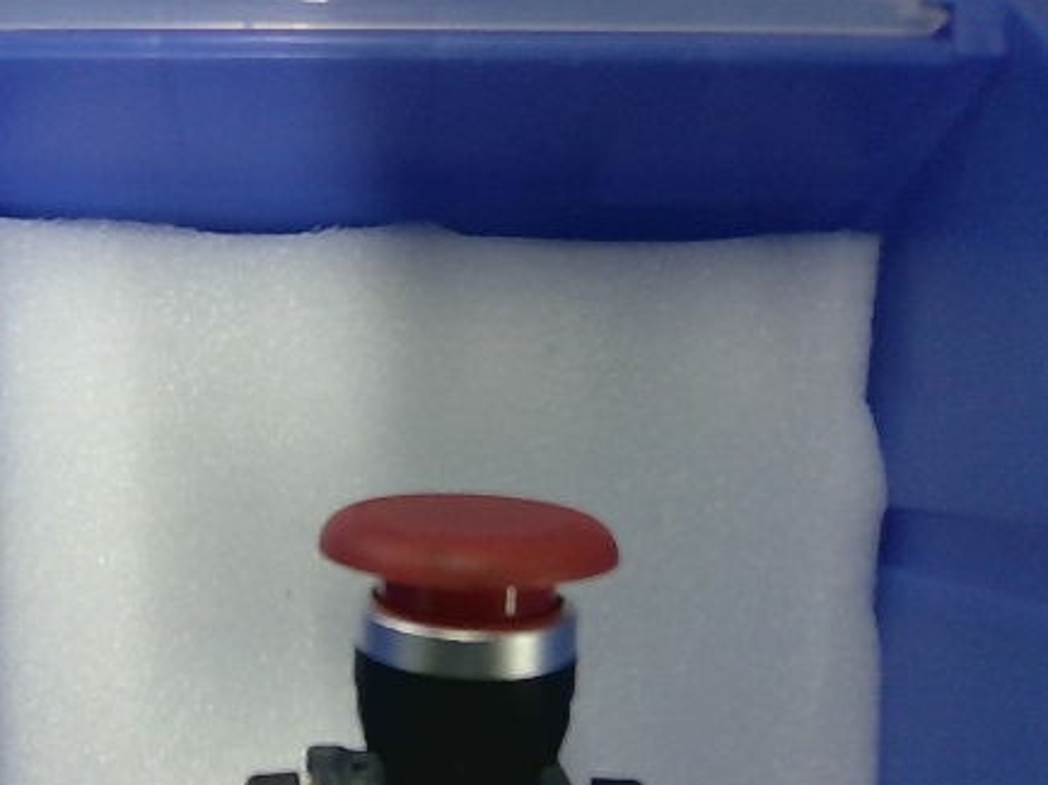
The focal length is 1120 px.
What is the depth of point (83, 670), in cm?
21.4
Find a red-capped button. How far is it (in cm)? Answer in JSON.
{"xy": [472, 561], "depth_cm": 13.7}
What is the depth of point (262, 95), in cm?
18.4
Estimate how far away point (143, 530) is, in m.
0.21
